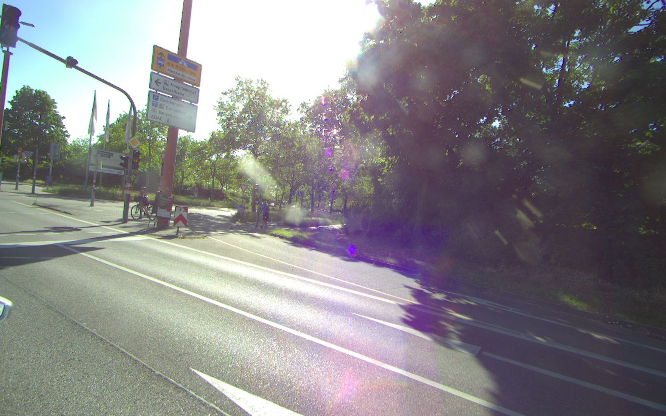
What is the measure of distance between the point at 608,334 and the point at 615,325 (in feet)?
4.35

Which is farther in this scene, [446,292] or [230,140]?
[230,140]

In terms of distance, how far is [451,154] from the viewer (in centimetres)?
1444

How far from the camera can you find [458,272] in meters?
11.7

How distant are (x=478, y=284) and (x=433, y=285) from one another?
138 centimetres

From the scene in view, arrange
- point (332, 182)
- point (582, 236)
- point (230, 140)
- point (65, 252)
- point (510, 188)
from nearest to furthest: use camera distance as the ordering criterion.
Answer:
point (65, 252), point (582, 236), point (510, 188), point (332, 182), point (230, 140)

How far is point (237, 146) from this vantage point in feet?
125

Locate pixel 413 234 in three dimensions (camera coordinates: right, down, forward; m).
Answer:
(3.55, 0.73, 15.35)

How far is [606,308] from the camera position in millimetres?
8526

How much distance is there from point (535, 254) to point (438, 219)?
18.1 ft

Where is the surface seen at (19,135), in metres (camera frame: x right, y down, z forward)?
(-46.73, -11.71, 50.87)

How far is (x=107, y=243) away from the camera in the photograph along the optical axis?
30.0 feet

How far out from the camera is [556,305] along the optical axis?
8.64m

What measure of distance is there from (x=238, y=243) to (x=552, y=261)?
11424 millimetres

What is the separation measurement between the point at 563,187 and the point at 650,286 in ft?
12.5

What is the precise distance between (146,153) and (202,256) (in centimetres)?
4006

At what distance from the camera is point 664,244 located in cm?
1043

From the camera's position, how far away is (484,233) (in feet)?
44.8

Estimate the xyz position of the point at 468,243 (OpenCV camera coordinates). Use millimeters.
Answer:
(5232, 996, 13409)

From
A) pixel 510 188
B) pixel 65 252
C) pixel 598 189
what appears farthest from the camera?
pixel 510 188

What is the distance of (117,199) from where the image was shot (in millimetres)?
33872

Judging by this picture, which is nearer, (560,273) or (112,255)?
(112,255)

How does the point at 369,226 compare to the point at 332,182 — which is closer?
the point at 369,226
